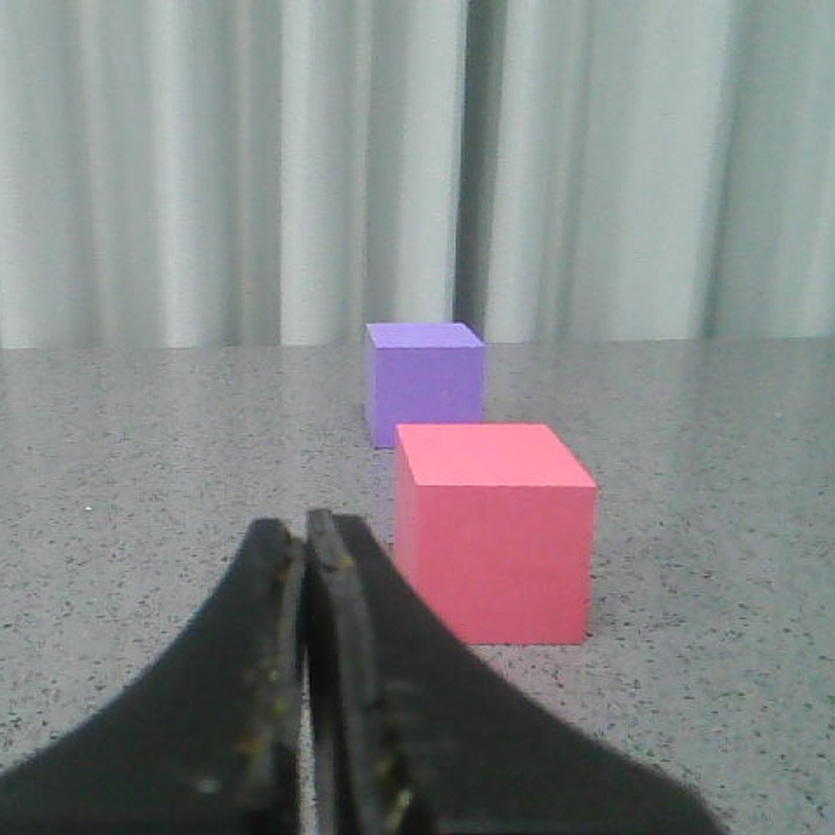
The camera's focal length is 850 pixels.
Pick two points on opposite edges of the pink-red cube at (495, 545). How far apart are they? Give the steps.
Physical span ≈ 8.1 cm
Edges: (495, 425), (495, 642)
Apparent span = 642 − 425 = 217 px
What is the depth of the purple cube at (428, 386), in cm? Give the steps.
Physical span ≈ 6.4 cm
Edges: (369, 386), (482, 386)
Apparent span = 482 − 369 = 113 px
Depth = focal length × physical span / apparent span = 850 × 6.4 / 113 = 48.1 cm
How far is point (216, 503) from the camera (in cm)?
41.6
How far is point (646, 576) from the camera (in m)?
0.348
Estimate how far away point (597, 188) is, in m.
0.722
